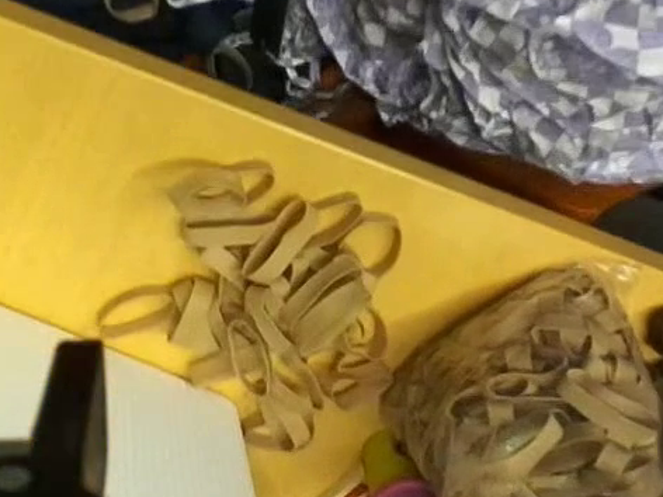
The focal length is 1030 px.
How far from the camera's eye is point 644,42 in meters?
0.52

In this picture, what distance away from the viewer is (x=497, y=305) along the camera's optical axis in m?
0.66

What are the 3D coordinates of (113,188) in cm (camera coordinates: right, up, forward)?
(-12.5, 3.4, 57.7)

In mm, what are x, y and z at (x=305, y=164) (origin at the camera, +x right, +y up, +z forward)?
(-16, 47, 588)

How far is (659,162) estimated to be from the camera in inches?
24.56

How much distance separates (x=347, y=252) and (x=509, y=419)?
0.13 metres

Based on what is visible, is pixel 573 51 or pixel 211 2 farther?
pixel 211 2

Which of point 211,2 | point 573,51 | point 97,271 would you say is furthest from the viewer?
point 211,2

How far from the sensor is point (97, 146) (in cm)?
56.2

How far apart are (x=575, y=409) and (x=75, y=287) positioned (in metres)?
0.29

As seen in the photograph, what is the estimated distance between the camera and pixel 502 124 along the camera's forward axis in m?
0.66

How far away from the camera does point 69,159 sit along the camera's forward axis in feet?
1.85

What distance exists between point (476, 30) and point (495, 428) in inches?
8.77

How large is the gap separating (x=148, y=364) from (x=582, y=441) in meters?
0.26

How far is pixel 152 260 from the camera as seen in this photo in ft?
1.99

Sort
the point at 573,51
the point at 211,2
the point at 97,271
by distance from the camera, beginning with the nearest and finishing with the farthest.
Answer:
the point at 573,51 < the point at 97,271 < the point at 211,2

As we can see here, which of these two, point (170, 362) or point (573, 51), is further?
point (170, 362)

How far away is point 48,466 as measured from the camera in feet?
0.37

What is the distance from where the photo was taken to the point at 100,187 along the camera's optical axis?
0.57 m

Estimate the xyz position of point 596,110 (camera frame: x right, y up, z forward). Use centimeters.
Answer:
(14.2, 7.5, 58.7)

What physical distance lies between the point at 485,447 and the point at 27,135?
30.6cm

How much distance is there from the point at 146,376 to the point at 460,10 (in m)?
0.29
